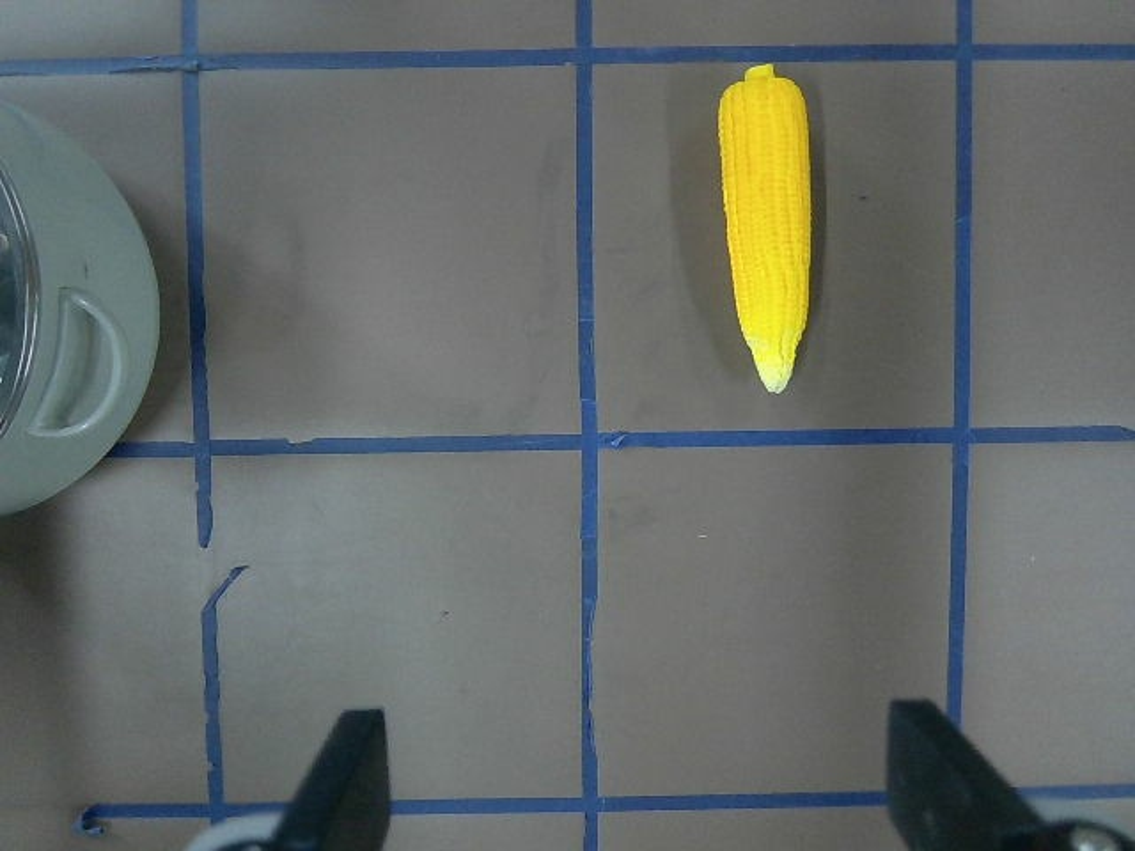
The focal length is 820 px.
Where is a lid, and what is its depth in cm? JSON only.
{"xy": [18, 257], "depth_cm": 37.7}
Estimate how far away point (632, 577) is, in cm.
53.1
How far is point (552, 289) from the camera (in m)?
0.517
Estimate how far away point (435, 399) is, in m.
0.521
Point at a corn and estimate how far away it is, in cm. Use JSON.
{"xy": [763, 116], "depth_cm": 47.1}
